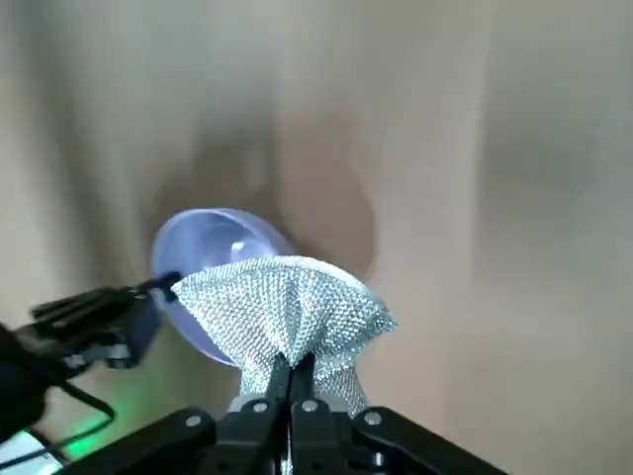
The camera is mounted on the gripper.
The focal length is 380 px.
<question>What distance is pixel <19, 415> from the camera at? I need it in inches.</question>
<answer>8.9 inches</answer>
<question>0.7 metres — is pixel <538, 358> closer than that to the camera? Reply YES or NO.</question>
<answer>YES</answer>
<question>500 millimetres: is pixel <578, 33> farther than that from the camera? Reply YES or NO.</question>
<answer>NO</answer>
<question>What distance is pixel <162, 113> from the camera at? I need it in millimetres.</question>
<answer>342 millimetres</answer>
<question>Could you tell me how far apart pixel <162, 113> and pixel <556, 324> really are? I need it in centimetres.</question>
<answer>36.8 centimetres</answer>
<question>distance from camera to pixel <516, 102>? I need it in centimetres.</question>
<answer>23.8 centimetres</answer>
